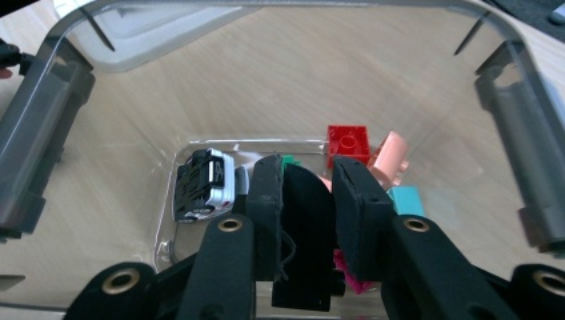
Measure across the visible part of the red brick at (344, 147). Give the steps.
True span: about 3.4 cm
Opposite edges: (327, 147), (369, 147)
Apparent span = 369 - 327 = 42 px
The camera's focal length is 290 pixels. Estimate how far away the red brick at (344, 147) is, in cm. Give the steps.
Distance = focal length * true span / apparent span = 290 * 3.4 / 42 = 23.5 cm
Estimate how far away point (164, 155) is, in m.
0.26
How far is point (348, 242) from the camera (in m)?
0.08
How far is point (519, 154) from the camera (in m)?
0.13
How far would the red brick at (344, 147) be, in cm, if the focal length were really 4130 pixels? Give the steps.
Distance = focal length * true span / apparent span = 4130 * 3.4 / 42 = 334.3 cm
